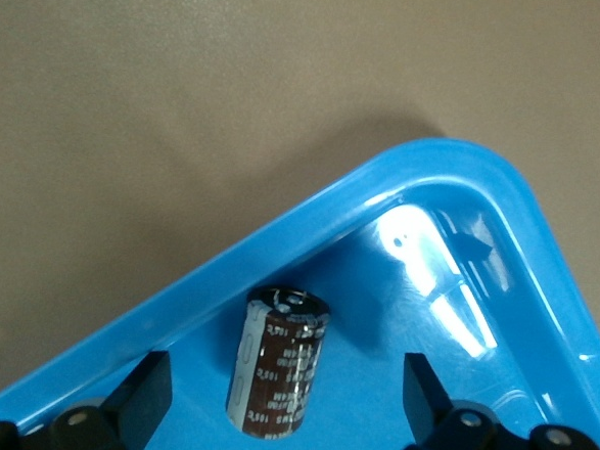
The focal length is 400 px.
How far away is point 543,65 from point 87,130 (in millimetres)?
165

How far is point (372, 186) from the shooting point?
115 mm

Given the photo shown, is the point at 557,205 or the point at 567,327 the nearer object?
the point at 567,327

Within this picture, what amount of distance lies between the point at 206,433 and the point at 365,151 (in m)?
0.131

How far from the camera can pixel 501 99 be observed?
14.3 cm

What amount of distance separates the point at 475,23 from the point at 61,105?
0.147m

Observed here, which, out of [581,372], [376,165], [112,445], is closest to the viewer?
[112,445]

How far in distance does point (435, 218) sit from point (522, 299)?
4.1 centimetres

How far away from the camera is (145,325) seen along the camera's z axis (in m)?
0.121

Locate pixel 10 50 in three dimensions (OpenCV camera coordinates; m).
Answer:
(-0.096, -0.058, 0.134)

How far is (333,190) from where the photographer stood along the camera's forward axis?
0.377 ft

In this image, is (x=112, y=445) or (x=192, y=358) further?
(x=192, y=358)

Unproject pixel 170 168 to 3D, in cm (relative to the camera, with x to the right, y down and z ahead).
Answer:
(-4.7, -2.0, 14.4)

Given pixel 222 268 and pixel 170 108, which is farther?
pixel 170 108

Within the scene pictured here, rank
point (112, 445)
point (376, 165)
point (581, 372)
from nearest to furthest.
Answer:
point (112, 445), point (376, 165), point (581, 372)

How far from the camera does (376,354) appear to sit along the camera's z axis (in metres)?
0.162

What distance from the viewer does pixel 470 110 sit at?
144 mm

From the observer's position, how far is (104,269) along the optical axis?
0.151 m

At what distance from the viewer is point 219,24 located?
13.4 cm

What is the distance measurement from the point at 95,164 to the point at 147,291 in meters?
0.051

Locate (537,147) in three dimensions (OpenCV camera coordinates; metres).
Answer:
(0.091, -0.029, 0.148)

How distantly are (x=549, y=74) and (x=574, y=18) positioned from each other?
0.020 metres

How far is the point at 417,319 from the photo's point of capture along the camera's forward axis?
0.159 m
